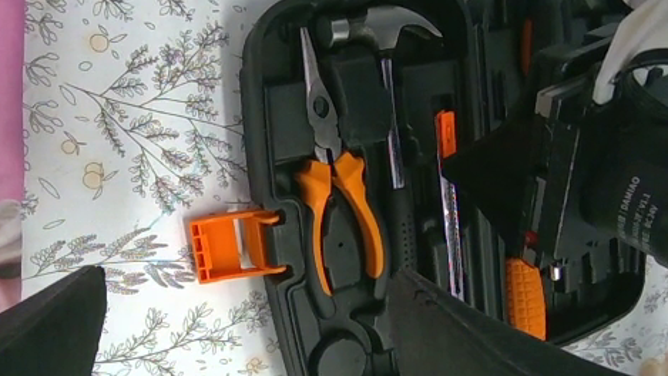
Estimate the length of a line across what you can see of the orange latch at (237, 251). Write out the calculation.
True size ≈ 3.6 cm
Endpoints: (233, 213), (241, 277)
Size in pixels = √((241 - 233)² + (277 - 213)²) = 64 px
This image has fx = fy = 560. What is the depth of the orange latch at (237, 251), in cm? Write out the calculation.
Distance from the camera = focal length × true size / size in pixels = 560 × 3.6 / 64 = 31.5 cm
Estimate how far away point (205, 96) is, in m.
0.304
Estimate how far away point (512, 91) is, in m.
0.363
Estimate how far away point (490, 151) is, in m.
0.284
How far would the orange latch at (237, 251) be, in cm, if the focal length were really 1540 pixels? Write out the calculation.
Distance from the camera = focal length × true size / size in pixels = 1540 × 3.6 / 64 = 86.6 cm
